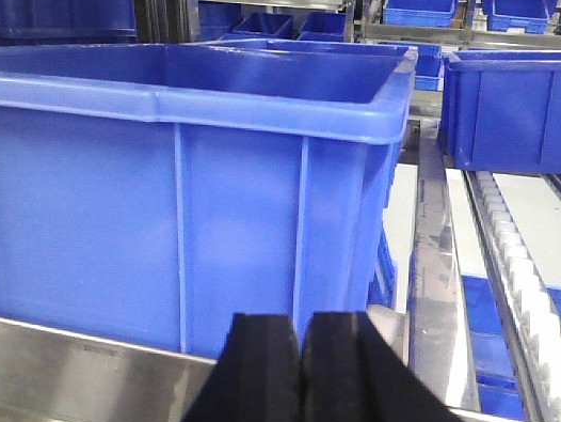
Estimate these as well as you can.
* **depth reading for the large blue bin at (170, 202) (millimeters):** 284
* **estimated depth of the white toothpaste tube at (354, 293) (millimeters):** no white toothpaste tube in this image
* **depth margin pixel (367, 255) over pixel (229, 139) (millimeters):** 44
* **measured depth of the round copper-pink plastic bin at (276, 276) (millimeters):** not in the image
* **range to pixel (61, 275) (millimeters):** 328
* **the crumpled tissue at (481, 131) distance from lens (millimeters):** not in the image
